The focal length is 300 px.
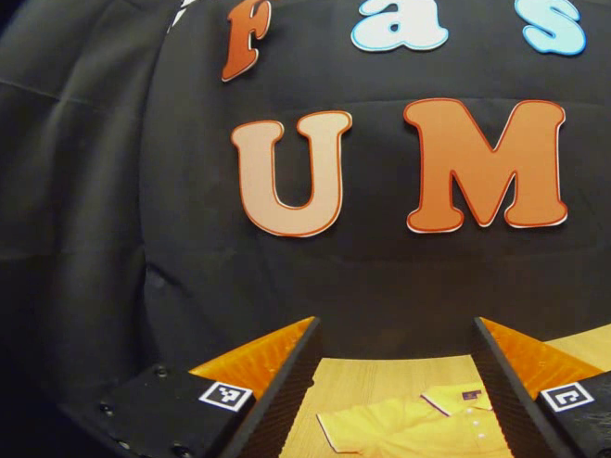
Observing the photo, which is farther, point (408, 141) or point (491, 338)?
point (408, 141)

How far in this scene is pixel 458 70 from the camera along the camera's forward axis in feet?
1.590

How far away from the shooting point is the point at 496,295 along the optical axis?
55.2 cm

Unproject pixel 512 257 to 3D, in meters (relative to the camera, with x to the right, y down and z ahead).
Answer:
(0.436, 0.084, 0.525)

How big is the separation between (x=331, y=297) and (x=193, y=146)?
0.565 meters

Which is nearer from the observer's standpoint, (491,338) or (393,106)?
(491,338)

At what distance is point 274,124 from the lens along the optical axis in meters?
0.670

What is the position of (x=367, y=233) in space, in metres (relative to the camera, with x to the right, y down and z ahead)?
(0.134, 0.011, 0.636)

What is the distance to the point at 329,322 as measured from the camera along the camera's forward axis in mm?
707

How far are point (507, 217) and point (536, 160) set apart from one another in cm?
15.3

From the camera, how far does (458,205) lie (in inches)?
21.41

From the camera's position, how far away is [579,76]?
0.356m

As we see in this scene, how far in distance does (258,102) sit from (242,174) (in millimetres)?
209

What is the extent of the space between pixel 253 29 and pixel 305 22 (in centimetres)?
16.6

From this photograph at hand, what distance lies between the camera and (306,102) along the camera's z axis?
0.631 m

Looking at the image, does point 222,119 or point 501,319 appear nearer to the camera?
point 501,319

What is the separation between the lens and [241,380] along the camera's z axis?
0.321 ft

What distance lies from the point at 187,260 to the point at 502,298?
0.777 meters

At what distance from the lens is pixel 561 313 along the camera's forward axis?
485mm

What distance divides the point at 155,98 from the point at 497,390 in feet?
3.246

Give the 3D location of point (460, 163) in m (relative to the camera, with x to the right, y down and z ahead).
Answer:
(0.305, -0.147, 0.518)
